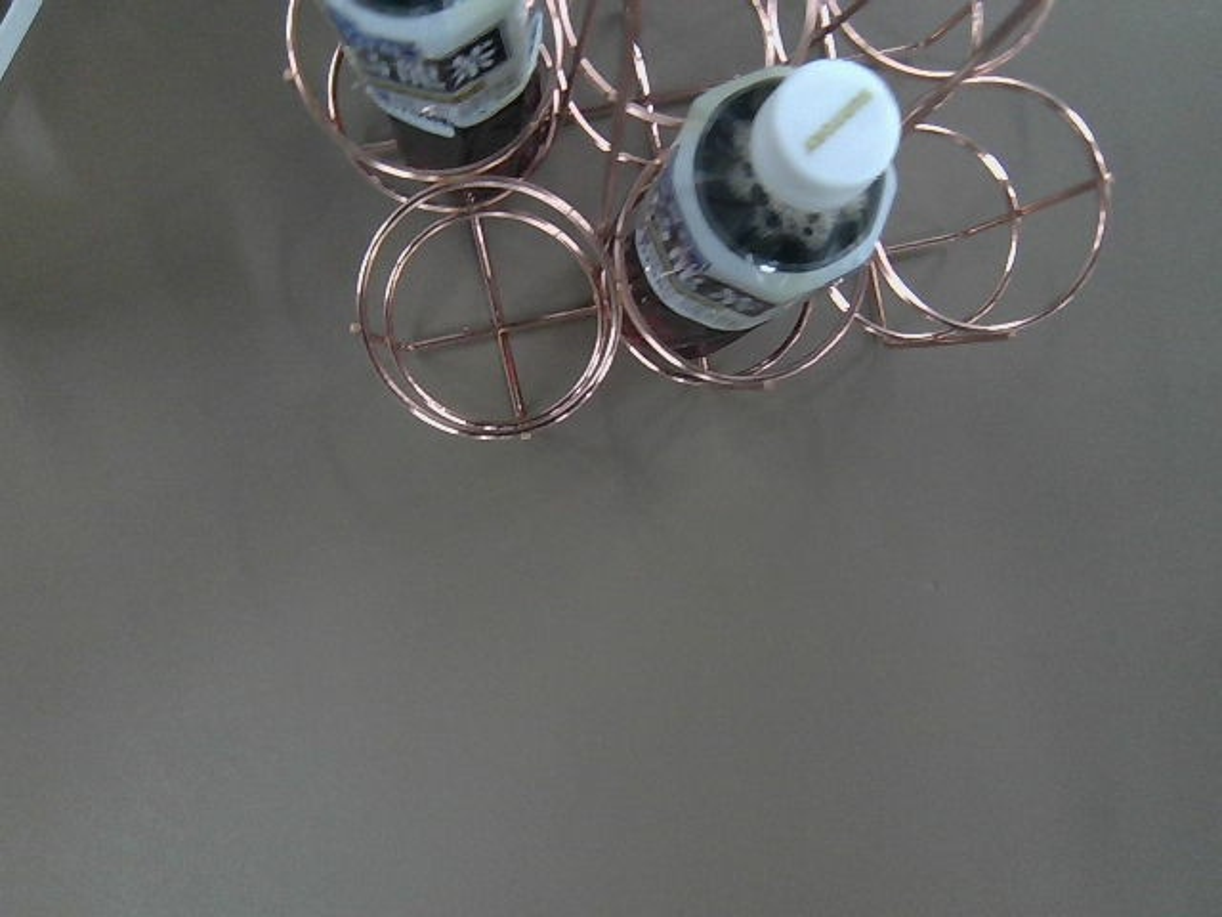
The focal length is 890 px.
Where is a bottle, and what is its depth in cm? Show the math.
Position in the image: (766, 209)
Opposite edges: (704, 96), (816, 289)
Span in pixels = √((816 − 704)² + (289 − 96)²) = 223 px
Real span ≈ 6.4 cm
Depth = focal length × real span / span in pixels = 890 × 6.4 / 223 = 25.5 cm
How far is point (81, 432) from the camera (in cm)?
41.3
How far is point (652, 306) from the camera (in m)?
0.336
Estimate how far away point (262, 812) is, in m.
0.430
